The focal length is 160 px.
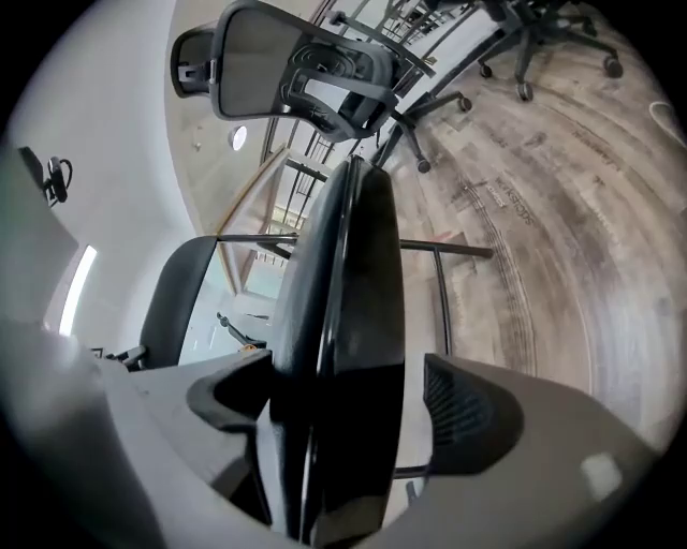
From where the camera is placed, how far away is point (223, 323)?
6.939 ft

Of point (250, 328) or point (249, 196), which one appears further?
point (250, 328)

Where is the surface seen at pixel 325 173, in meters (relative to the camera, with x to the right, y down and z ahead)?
(-0.167, -0.874, 1.264)

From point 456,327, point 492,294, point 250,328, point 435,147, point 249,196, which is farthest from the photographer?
point 250,328

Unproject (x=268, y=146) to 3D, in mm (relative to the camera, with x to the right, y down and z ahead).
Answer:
(-728, -1225, 1229)

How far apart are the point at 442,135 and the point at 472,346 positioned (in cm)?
91.4

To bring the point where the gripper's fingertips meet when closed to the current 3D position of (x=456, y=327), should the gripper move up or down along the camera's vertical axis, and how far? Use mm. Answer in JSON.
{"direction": "down", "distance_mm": 86}

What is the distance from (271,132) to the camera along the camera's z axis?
3.643 ft

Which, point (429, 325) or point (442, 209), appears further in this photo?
point (442, 209)

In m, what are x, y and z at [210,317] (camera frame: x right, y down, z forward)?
(-2.266, 0.742, 2.233)

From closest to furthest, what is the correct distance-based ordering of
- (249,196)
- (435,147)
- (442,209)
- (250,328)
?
(442,209)
(435,147)
(249,196)
(250,328)

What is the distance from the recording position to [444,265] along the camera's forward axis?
0.45 m

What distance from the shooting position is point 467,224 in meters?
0.41

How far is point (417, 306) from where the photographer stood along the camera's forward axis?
506 millimetres

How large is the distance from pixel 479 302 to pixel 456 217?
0.945 ft

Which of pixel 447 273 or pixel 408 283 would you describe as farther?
pixel 408 283

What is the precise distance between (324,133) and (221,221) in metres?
0.64

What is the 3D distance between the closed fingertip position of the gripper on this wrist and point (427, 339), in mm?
433

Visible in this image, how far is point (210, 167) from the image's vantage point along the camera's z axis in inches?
135.87

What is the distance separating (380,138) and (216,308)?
3276 millimetres

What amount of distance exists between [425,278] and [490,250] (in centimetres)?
21.9

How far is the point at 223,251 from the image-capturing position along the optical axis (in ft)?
2.32

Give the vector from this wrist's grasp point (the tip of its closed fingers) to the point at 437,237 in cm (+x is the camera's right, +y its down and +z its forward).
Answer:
(32.6, -18.0, 40.3)

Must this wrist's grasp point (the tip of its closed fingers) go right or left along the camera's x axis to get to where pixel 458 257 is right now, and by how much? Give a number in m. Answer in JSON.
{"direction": "right", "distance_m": 0.339}

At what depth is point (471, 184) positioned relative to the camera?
0.42m

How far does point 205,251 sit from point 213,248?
0.03 meters

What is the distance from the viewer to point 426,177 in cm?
63.2
